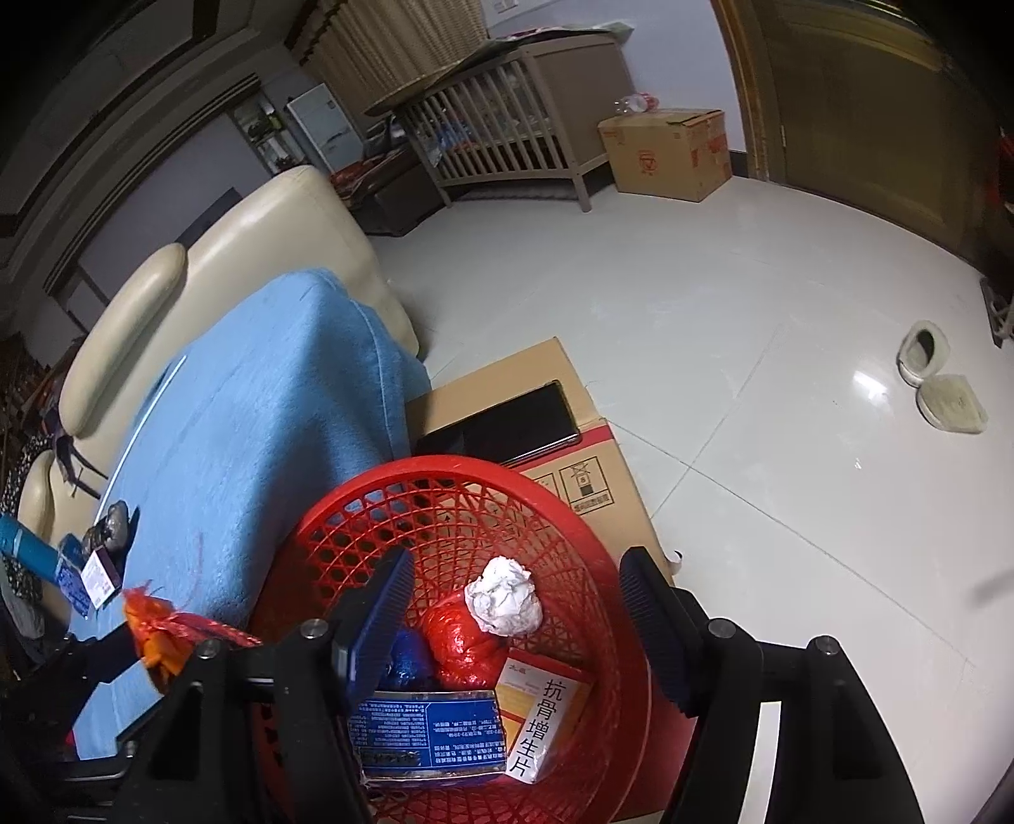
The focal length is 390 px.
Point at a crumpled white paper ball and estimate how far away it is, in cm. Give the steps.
Location: (504, 596)
Opposite edges: (468, 610), (535, 588)
Apparent span = sqrt((535 - 468)^2 + (610 - 588)^2) = 71 px
Physical span: about 4.7 cm
Depth = focal length * physical span / apparent span = 390 * 4.7 / 71 = 25.8 cm
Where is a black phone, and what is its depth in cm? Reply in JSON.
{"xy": [507, 425], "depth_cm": 37.0}
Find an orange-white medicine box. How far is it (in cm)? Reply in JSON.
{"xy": [539, 710], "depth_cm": 19.0}
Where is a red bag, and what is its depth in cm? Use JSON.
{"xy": [460, 641], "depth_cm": 24.0}
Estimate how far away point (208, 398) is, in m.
0.33
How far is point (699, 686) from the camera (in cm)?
6.2
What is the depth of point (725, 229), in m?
1.11
